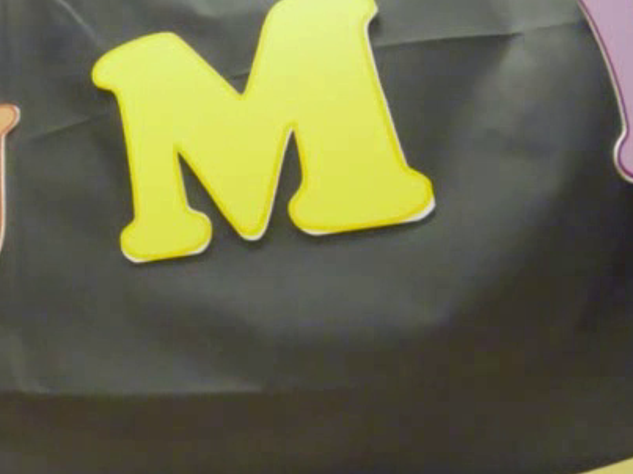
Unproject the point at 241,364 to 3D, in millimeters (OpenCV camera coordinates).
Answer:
(-78, 157, 524)

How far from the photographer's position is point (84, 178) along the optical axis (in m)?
0.552

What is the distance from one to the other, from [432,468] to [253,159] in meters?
0.452

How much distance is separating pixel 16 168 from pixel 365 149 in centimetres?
42.9

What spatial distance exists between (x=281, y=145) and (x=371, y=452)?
39.9cm

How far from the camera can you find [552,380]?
51.9 cm

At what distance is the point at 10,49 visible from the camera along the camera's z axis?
564mm

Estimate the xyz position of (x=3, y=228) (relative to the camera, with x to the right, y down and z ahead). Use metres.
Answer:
(-0.390, -0.018, 0.544)

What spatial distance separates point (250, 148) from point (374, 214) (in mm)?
152

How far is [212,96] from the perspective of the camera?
0.533m

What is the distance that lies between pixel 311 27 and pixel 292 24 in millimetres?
22

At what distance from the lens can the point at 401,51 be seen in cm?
52.4

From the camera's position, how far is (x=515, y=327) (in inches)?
20.23

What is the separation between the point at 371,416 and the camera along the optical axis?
52.6cm

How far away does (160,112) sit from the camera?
1.755ft

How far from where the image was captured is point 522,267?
508 millimetres

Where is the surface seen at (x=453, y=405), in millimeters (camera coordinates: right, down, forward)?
(166, 204, 525)

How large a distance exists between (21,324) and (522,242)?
60.0 cm
